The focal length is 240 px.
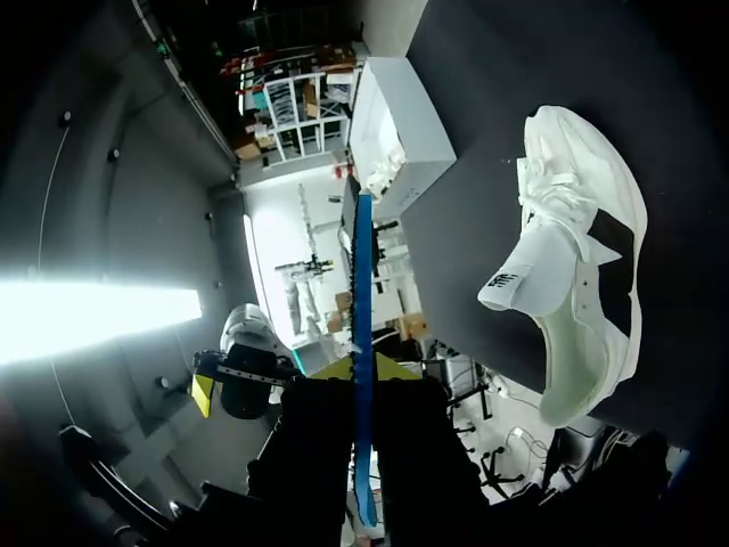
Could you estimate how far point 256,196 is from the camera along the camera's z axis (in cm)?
460.2

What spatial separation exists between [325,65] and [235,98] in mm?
2489

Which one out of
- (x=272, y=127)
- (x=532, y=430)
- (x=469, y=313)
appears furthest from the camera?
(x=272, y=127)

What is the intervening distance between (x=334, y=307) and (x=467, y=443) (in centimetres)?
325.9

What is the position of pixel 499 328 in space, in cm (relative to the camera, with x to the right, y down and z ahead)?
(23.5, 10.6, 37.0)

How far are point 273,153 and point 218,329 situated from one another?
12.394ft

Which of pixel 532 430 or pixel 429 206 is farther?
pixel 532 430

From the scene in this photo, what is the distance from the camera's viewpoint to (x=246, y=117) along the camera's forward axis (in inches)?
137.34

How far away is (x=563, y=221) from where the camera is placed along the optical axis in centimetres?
12.5

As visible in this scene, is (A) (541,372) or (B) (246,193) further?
(B) (246,193)

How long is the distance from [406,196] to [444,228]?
12.7 centimetres

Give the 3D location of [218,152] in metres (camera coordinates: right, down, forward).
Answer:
(-2.883, -2.269, 3.647)

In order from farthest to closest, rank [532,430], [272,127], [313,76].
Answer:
[272,127] > [313,76] > [532,430]

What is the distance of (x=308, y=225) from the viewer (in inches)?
155.34

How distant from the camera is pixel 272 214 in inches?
181.39

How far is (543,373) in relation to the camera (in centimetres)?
26.1

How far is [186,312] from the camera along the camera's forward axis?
1867 millimetres

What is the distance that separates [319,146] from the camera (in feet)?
15.202

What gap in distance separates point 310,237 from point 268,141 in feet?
7.123

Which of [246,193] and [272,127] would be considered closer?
[272,127]

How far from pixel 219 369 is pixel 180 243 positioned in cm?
371.5

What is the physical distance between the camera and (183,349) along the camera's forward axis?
95.65 inches

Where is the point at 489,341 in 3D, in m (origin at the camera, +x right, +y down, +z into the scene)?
(0.238, 0.141, 0.409)
